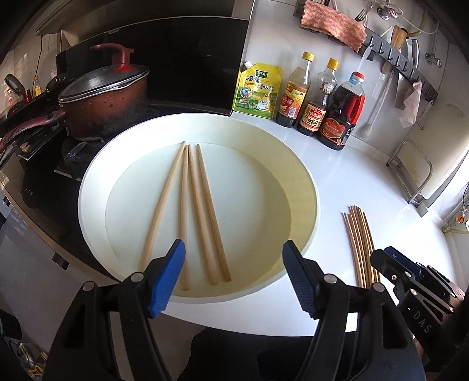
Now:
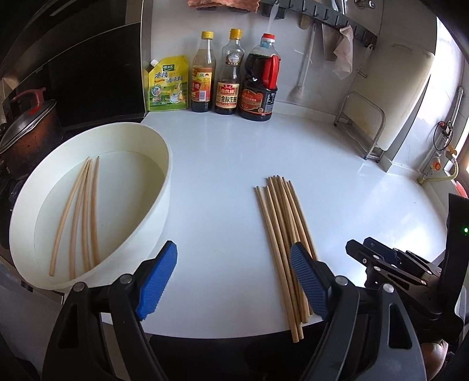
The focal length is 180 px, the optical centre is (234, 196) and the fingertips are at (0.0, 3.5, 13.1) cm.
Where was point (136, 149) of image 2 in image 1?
[244, 150]
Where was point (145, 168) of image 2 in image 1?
[258, 172]
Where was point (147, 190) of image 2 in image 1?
[267, 196]
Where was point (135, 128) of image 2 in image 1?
[250, 129]
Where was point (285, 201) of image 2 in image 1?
[364, 230]
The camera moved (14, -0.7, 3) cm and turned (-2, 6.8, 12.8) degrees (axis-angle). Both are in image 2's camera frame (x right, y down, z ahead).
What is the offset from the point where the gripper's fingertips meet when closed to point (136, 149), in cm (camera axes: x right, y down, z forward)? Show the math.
Match in image 1: (244, 150)
Lens distortion: too large to triangulate
Estimated depth ≈ 28.3 cm
Right of the camera ≈ -17.6 cm
Down from the camera ≈ -8.5 cm
From the fingertips = (right, down, depth) - fingertips = (-17.6, -8.5, 28.3) - (0.0, 3.5, 13.1) = (-17.6, -12.0, 15.2) cm
Is that point where the fingertips would close? no
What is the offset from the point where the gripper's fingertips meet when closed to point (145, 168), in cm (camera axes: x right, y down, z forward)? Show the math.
Match in image 1: (258, 172)
Lens distortion: too large to triangulate
Estimated depth ≈ 26.5 cm
Right of the camera ≈ -14.4 cm
Down from the camera ≈ -4.6 cm
From the fingertips = (right, down, depth) - fingertips = (-14.4, -4.6, 26.5) - (0.0, 3.5, 13.1) = (-14.4, -8.1, 13.4) cm
Is that point where the fingertips would close? no
